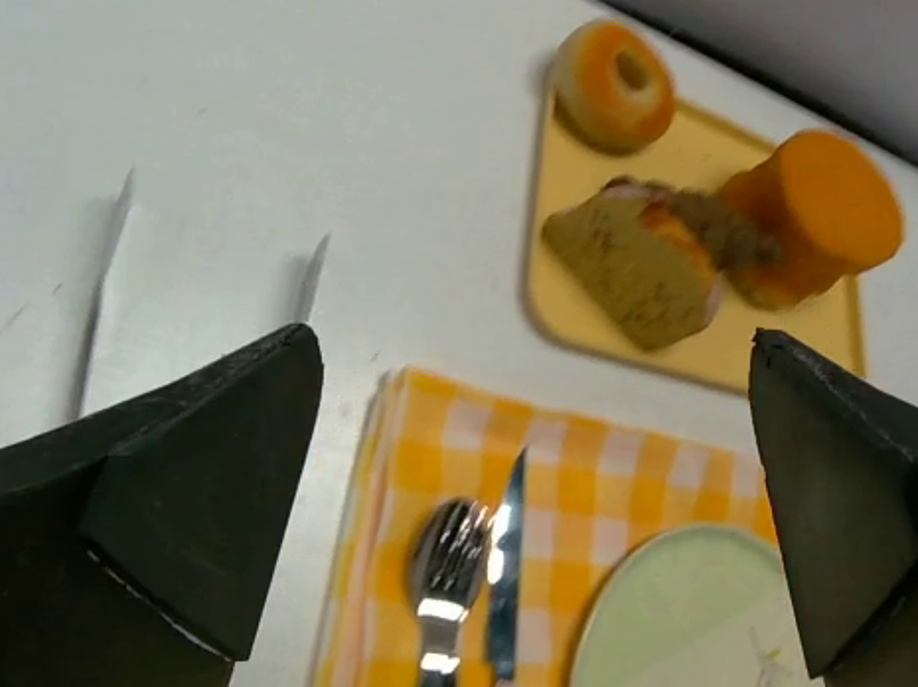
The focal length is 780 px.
- How should I move, left or right, to get my gripper in line with the bread at (611, 83)?
= right
- How far apart sideways are the gripper tips and the plate at (689, 634), and in what direction? [meters] Digits only. Count left as positive.
= -0.082
- What depth does the camera see the plate at (689, 634) at? [meters] Digits only.
= 0.454
- how far forward along the gripper's axis is the bread at (611, 83) relative to the finger tips
[meters] Digits only.
= 0.337
